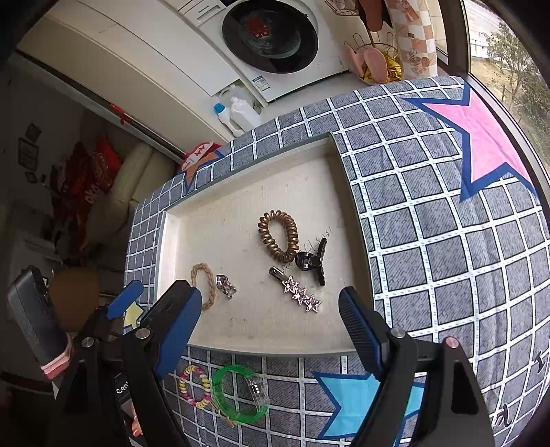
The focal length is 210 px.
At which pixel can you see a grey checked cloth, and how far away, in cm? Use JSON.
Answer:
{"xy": [430, 241], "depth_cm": 15.0}

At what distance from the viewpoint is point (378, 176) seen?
0.194m

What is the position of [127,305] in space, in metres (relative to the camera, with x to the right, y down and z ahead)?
(-0.160, 0.080, 0.190)

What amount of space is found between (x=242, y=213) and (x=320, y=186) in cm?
10.7

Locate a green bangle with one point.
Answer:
(239, 394)

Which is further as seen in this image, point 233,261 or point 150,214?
point 150,214

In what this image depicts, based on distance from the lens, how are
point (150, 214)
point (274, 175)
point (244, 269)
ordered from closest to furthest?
1. point (244, 269)
2. point (274, 175)
3. point (150, 214)

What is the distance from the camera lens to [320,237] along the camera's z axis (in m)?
0.207

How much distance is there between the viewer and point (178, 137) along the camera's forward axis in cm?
101.2

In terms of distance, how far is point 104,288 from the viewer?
1.358 metres

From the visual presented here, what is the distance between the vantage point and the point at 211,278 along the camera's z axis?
0.262m

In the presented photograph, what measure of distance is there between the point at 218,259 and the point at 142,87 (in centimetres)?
100.4

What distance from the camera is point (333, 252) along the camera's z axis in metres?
0.196

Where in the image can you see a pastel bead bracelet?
(194, 385)

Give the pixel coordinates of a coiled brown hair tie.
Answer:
[278,239]

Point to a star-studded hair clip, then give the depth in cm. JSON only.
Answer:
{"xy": [297, 292], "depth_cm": 19.4}

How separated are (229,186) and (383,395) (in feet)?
0.925

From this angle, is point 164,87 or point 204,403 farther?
point 164,87

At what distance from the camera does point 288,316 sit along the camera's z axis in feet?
0.654

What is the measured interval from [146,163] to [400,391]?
4.556ft

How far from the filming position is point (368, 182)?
19.9 cm

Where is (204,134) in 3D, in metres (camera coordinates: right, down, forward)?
(-0.366, -0.569, 1.069)
